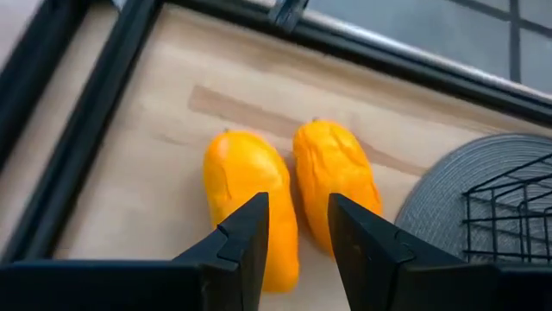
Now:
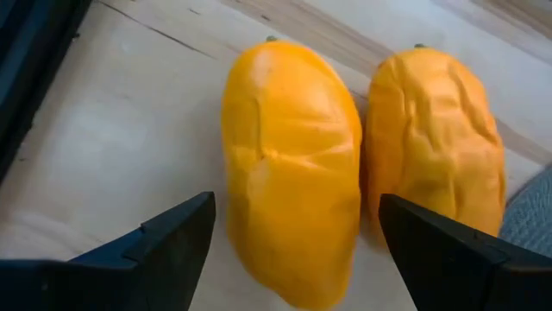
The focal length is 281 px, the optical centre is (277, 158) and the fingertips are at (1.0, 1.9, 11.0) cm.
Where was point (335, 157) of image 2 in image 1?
[274, 191]
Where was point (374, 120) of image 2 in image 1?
[298, 165]
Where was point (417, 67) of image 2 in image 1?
[311, 132]
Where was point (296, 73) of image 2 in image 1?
[243, 148]
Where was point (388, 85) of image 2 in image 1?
[300, 144]
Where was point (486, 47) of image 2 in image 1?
[363, 111]
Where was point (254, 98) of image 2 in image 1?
[221, 166]
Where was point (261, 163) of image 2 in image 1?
[230, 201]
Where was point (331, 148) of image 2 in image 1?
[270, 186]
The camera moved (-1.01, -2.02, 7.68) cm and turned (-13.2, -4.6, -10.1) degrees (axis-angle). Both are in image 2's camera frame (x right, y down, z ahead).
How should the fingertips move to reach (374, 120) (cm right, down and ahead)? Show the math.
Same point in image 1: (298, 165)
Lens distortion: small
Without the rotation = (298, 165) rotated by (13.2, 4.6, 10.1) degrees = (326, 105)
Parallax in x = 326 − 374 = -48 px
Pixels from centre = 326 − 277 = 49 px
Depth = (focal length × move right − pixels from centre × move ahead) / parallax = (281 × (-1.01) − 49 × 7.68) / (-48) = (-283.81 − 376.32) / (-48) = -660.13 / (-48) = 13.8 cm
Right of the camera = (x − centre x) × depth / focal length = (374 − 277) × 13.8 / 281 = 4.8 cm
Down from the camera = (y − centre y) × depth / focal length = (120 − 158) × 13.8 / 281 = -1.9 cm
From the fingertips = (right, down, depth) − fingertips = (4.8, -1.9, 13.8) − (1.0, 1.9, 11.0) = (3.8, -3.8, 2.8) cm
Is that point where the fingertips would close? no
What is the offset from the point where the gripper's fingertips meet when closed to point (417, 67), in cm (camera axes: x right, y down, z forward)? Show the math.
Same point in image 1: (311, 132)
Lens distortion: small
Without the rotation = (311, 132) rotated by (13.2, 4.6, 10.1) degrees = (347, 73)
Parallax in x = 347 − 417 = -70 px
Pixels from centre = 347 − 277 = 70 px
Depth = (focal length × move right − pixels from centre × move ahead) / parallax = (281 × (-1.01) − 70 × 7.68) / (-70) = (-283.81 − 537.6) / (-70) = -821.41 / (-70) = 11.7 cm
Right of the camera = (x − centre x) × depth / focal length = (417 − 277) × 11.7 / 281 = 5.8 cm
Down from the camera = (y − centre y) × depth / focal length = (67 − 158) × 11.7 / 281 = -3.8 cm
From the fingertips = (right, down, depth) − fingertips = (5.8, -3.8, 11.7) − (1.0, 1.9, 11.0) = (4.8, -5.7, 0.7) cm
Is that point where the fingertips would close? no
